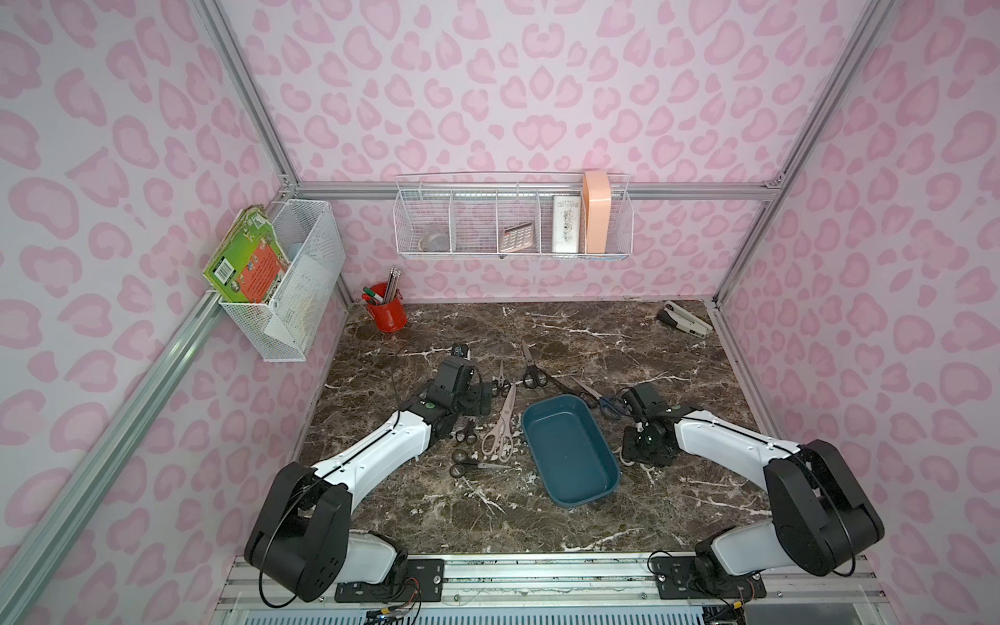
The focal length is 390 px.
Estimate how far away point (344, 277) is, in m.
1.203
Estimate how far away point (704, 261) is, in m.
1.169
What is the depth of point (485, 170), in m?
0.952
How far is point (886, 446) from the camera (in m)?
0.733
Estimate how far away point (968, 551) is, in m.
0.602
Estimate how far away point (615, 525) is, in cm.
81.3
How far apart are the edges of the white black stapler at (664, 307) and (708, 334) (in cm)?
14.2
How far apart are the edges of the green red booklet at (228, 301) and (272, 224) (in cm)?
18.3
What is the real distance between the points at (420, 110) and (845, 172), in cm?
91.1
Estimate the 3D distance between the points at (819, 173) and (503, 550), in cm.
107.1
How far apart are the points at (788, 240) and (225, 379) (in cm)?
132.2
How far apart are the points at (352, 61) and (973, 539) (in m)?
1.354
